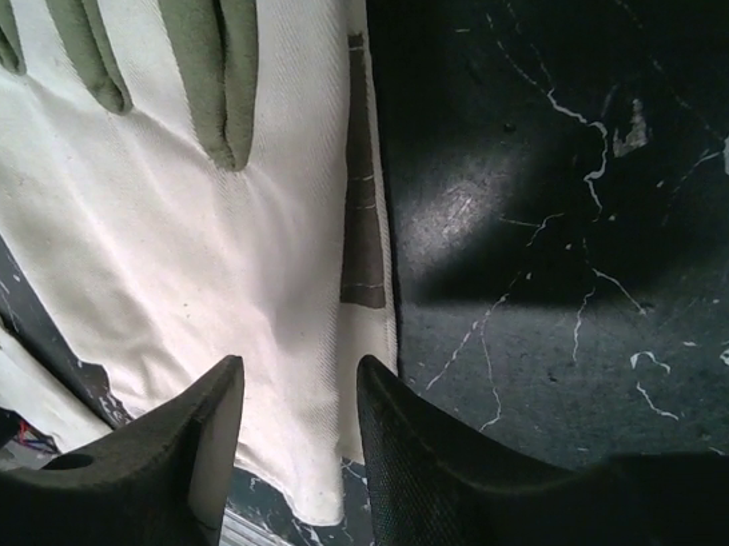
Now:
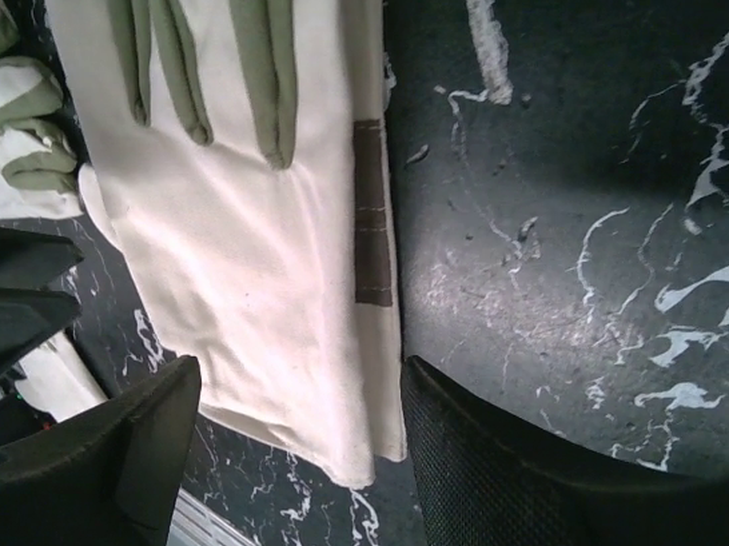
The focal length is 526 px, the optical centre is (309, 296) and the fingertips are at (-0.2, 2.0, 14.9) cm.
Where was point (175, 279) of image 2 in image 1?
[90, 277]
